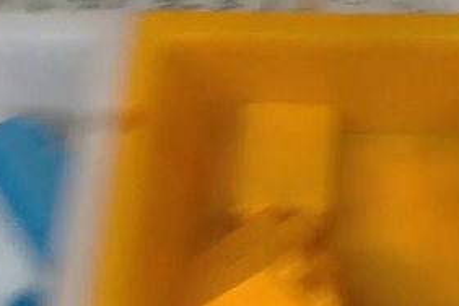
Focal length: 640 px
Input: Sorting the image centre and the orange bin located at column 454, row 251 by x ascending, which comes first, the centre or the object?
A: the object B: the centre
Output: B
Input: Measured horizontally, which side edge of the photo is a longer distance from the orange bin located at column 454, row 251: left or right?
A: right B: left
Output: B
